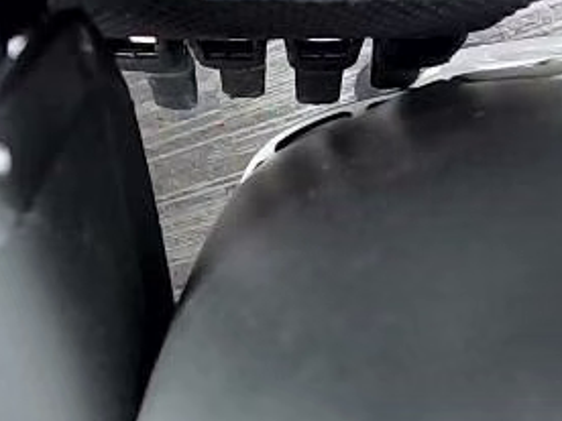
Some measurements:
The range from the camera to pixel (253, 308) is 77 millimeters.
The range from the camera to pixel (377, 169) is 93 millimeters.
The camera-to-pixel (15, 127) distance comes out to 54 millimeters.
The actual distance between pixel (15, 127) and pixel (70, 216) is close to 11 millimeters.
